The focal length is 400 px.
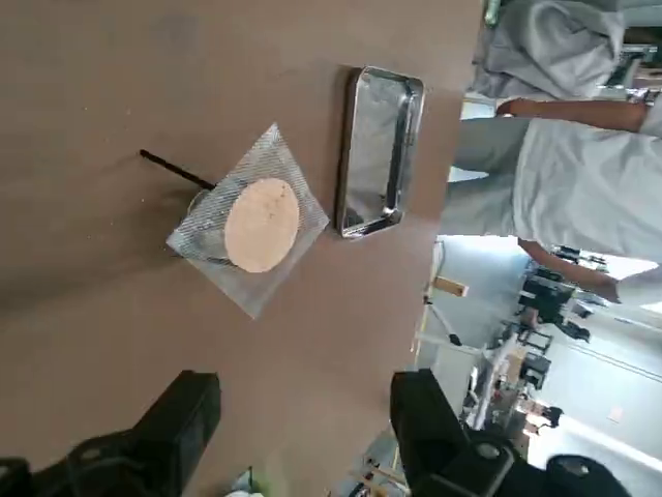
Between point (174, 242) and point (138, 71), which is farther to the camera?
point (138, 71)

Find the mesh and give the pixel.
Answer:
(271, 158)

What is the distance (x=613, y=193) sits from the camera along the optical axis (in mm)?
1048

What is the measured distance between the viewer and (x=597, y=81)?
5.115ft

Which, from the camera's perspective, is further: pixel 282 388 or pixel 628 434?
pixel 628 434

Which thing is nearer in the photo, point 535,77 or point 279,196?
point 279,196

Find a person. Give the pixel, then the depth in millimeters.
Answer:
(578, 155), 1093 millimeters

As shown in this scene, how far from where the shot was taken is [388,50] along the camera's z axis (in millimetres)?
615

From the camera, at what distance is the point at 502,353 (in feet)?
8.56

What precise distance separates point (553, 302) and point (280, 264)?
702.6cm

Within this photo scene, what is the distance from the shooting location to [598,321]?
19.822 feet

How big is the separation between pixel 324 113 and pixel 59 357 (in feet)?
1.35

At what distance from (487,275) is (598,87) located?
3358mm

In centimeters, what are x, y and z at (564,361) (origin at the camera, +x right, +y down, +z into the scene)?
(344.2, 163.2, 593.9)

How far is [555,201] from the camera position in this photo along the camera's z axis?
114.1cm

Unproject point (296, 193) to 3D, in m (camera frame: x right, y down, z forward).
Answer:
(-0.034, -0.054, 0.360)

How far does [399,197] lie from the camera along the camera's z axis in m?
0.77

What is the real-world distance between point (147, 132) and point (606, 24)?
1.72 m

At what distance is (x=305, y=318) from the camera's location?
65.4 cm

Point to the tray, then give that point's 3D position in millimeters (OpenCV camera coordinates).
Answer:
(381, 149), at (80, -176, 684)
